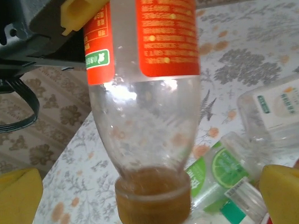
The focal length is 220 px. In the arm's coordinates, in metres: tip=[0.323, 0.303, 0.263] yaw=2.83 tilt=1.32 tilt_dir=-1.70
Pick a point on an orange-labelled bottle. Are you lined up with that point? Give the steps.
Orange-labelled bottle: pixel (160, 42)
Spot straight below the gripper: (167, 187)
Gap right in the picture: about 0.029 m (as if seen from straight overhead; perspective puts the point's pixel left of the landing spot)
Gap up in the picture: about 0.035 m
Picture right, in the arm's axes = (cos(yaw), sin(yaw)) = (cos(2.83), sin(2.83)) = (-0.952, 0.307)
Picture up, in the arm's axes = (-sin(yaw), cos(yaw)) = (-0.307, -0.952)
Move = gap right * picture right + gap up * picture up = 0.029 * (-0.952, 0.307) + 0.035 * (-0.307, -0.952) = (-0.038, -0.024) m
New position = tip + move = (0.323, 0.303) + (-0.038, -0.024) = (0.285, 0.279) m
Length of the move = sqrt((-0.038)^2 + (-0.024)^2) = 0.045 m
Lined up (within 0.02 m)? 0.045 >= 0.02, so no
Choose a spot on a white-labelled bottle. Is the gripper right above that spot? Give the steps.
White-labelled bottle: pixel (288, 108)
Spot straight below the gripper: (167, 187)
Gap right in the picture: about 0.078 m
Gap up in the picture: about 0.140 m
Picture right, in the arm's axes = (cos(yaw), sin(yaw)) = (cos(2.83), sin(2.83)) = (-0.952, 0.307)
Picture up, in the arm's axes = (-sin(yaw), cos(yaw)) = (-0.307, -0.952)
Move = gap right * picture right + gap up * picture up = 0.078 * (-0.952, 0.307) + 0.140 * (-0.307, -0.952) = (-0.117, -0.109) m
New position = tip + move = (0.323, 0.303) + (-0.117, -0.109) = (0.206, 0.194) m
Length of the move = sqrt((-0.117)^2 + (-0.109)^2) = 0.160 m
Lined up (within 0.02 m)? 0.160 >= 0.02, so no
